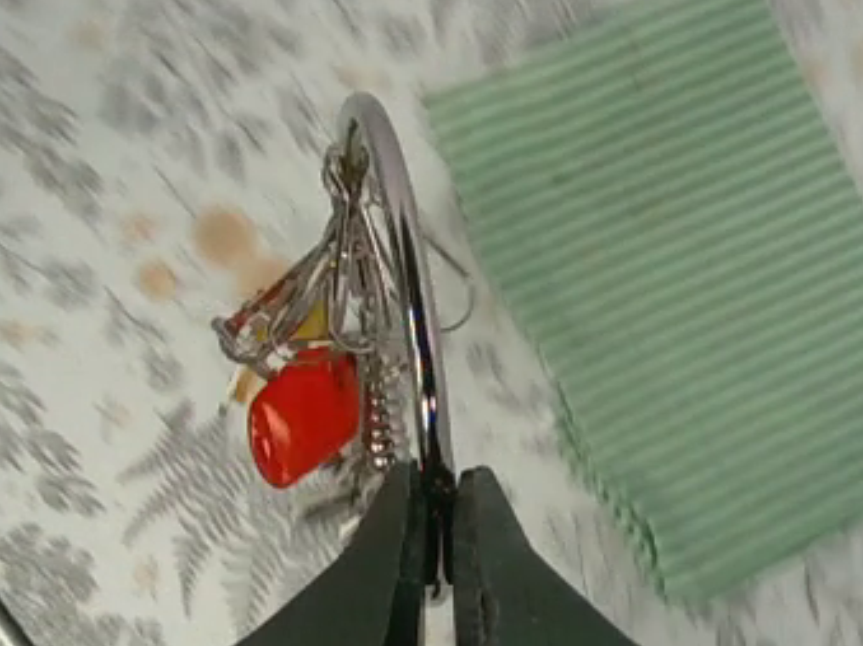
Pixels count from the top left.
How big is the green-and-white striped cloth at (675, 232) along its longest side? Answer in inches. 10.4
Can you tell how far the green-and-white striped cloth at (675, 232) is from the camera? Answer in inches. 19.4
